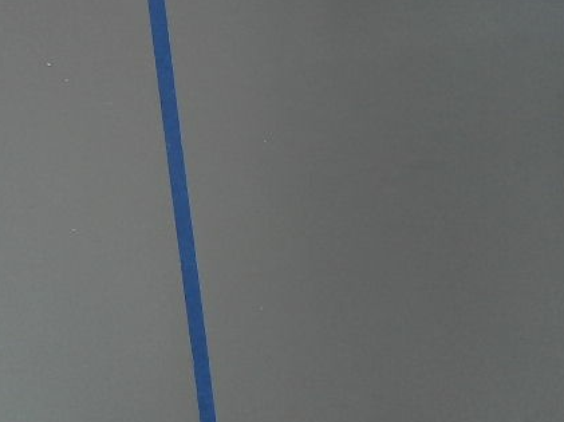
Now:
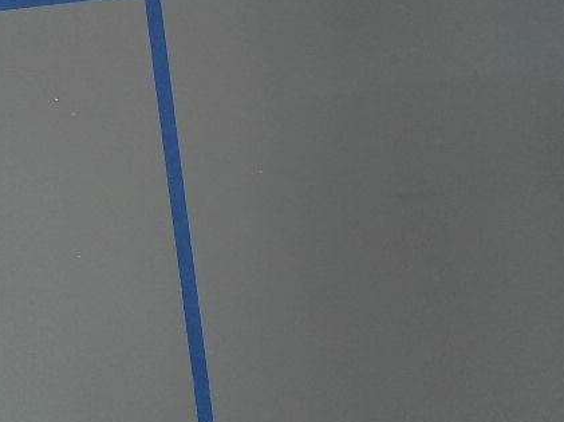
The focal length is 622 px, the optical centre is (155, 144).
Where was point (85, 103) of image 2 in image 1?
[78, 69]
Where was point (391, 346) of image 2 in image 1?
[401, 323]
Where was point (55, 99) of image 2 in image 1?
[47, 64]
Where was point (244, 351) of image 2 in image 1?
[247, 329]
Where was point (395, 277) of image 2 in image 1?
[406, 252]
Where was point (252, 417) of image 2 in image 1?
[255, 396]
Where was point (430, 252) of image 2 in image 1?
[443, 226]
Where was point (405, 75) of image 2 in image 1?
[419, 38]
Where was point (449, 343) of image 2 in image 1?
[461, 321]
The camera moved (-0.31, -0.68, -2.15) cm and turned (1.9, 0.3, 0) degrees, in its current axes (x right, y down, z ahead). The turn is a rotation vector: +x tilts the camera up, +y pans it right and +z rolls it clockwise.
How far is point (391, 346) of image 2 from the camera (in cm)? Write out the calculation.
Same point in image 1: (401, 323)
Lens distortion: small
Corrected for the turn = (401, 323) rotated by (-1.9, -0.3, 0) degrees = (400, 345)
Shift in x = 400 − 391 = 9 px, too small to triangulate
Estimated depth ≈ 40.7 cm
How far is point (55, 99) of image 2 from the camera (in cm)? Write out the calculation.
Same point in image 1: (47, 64)
Lens distortion: small
Corrected for the turn = (47, 64) rotated by (-1.9, -0.3, 0) degrees = (44, 85)
Shift in y = 85 − 99 = -14 px
Pixels from centre = 85 − 144 = -59 px
Depth = (focal length × move down − pixels from centre × move ahead) ÷ shift = (622 × (-0.68) − (-59) × (-2.15)) ÷ (-14) = (-422.96 − 126.85) ÷ (-14) = -549.81 ÷ (-14) = 39.3 cm
